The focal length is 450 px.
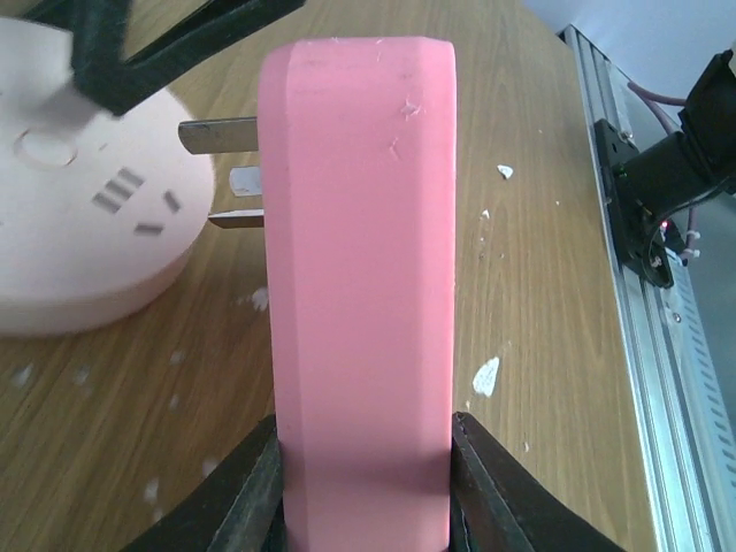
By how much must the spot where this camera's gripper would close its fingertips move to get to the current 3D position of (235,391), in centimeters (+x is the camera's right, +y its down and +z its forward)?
(-4.8, 0.6, 6.9)

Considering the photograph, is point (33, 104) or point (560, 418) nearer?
point (33, 104)

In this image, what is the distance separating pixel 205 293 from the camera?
0.17m

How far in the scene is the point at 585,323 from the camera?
0.31 metres

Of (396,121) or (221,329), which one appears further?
(221,329)

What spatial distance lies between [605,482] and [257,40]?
319mm

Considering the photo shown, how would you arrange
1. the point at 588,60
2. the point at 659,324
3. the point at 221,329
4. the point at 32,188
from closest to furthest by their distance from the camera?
the point at 32,188, the point at 221,329, the point at 659,324, the point at 588,60

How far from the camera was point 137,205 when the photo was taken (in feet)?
0.47

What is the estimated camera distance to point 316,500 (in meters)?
0.08

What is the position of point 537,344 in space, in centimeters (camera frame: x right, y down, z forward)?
(10.4, 3.9, 27.4)

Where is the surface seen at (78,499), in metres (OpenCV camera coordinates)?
(-0.082, 0.062, 0.127)

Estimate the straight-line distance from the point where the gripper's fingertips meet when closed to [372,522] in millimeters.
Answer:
19

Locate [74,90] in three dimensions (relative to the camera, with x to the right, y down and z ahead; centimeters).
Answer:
(-9.5, -6.2, 14.4)

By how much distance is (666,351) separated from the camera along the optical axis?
36.3 cm

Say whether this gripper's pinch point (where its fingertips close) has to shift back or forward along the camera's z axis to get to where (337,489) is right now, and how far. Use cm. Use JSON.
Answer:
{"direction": "back", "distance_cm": 1.9}

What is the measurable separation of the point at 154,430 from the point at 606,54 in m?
0.74

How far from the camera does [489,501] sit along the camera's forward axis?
0.06m

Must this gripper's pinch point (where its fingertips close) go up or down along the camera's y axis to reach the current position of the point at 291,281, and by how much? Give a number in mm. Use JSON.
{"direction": "up", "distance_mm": 34}

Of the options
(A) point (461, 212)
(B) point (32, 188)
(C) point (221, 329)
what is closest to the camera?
(B) point (32, 188)

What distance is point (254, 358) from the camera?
17.3cm

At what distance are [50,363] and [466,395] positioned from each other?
0.571ft

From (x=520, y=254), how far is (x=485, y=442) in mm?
248

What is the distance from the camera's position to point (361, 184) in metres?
0.06

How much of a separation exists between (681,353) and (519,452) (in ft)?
0.78

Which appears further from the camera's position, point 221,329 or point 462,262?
point 462,262

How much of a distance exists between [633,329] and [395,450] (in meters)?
0.34

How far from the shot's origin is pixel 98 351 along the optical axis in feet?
0.48
